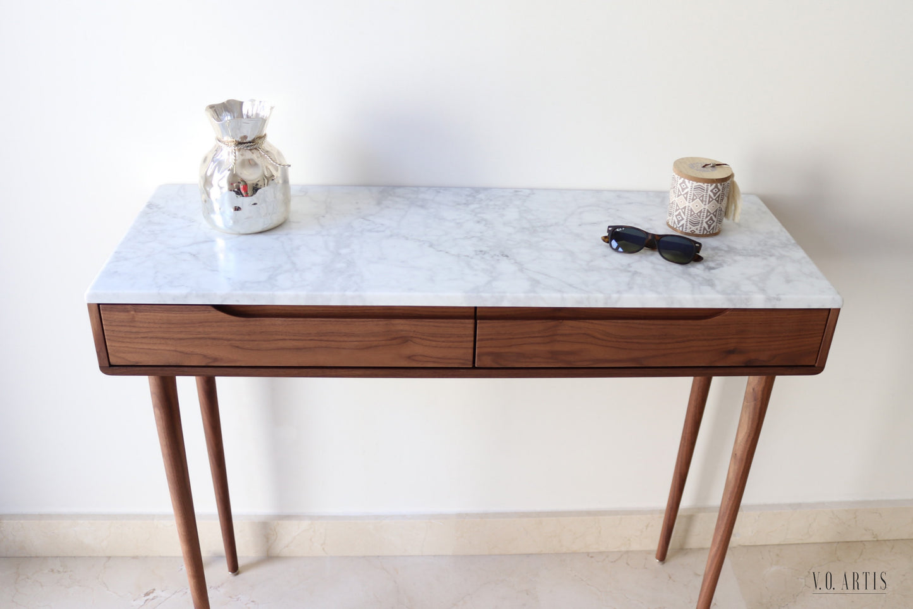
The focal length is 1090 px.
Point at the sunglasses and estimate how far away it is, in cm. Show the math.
Position in the image: (654, 242)
Endpoints: (603, 237), (703, 257)
Size in pixels = √((703 − 603)² + (257 − 237)²) = 102 px
Actual size ≈ 14.4 cm
Depth = focal length × actual size / size in pixels = 1090 × 14.4 / 102 = 153.9 cm
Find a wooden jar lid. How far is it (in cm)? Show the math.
Position in the image: (701, 171)
Endpoints: (672, 166), (731, 174)
Size in pixels = √((731 − 672)² + (174 − 166)²) = 60 px
Actual size ≈ 8.7 cm
Depth = focal length × actual size / size in pixels = 1090 × 8.7 / 60 = 158.1 cm
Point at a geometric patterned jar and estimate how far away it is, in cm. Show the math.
Position in the image: (701, 196)
Endpoints: (692, 236), (707, 158)
Size in pixels = √((707 − 692)² + (236 − 158)²) = 79 px
Actual size ≈ 11.5 cm
Depth = focal length × actual size / size in pixels = 1090 × 11.5 / 79 = 158.7 cm
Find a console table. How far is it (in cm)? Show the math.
Position in the image: (453, 311)
Endpoints: (86, 300), (837, 311)
Size in pixels = √((837 − 86)² + (311 − 300)²) = 751 px
Actual size ≈ 101.8 cm
Depth = focal length × actual size / size in pixels = 1090 × 101.8 / 751 = 147.8 cm
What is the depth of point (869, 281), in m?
1.854
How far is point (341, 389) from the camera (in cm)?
190.9
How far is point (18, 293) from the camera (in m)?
1.791
